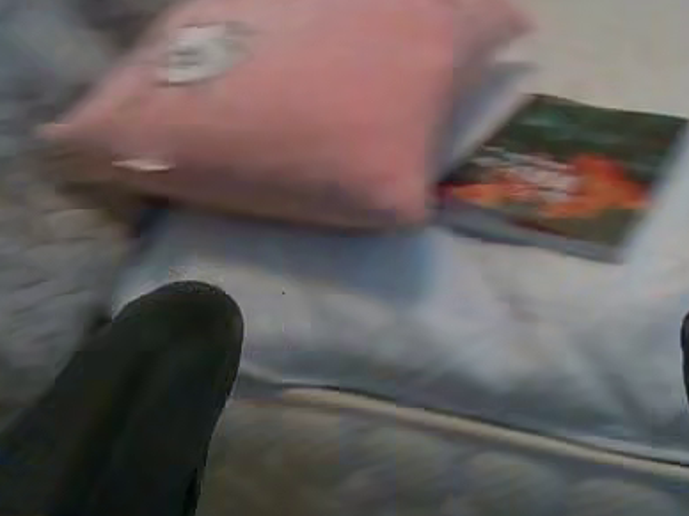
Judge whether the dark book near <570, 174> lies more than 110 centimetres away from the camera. No.
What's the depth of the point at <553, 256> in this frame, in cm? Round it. 45 centimetres.
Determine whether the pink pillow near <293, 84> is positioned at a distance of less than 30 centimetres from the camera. No.
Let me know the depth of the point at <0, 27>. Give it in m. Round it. 0.53 metres.
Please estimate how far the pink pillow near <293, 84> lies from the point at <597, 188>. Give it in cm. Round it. 22 centimetres.
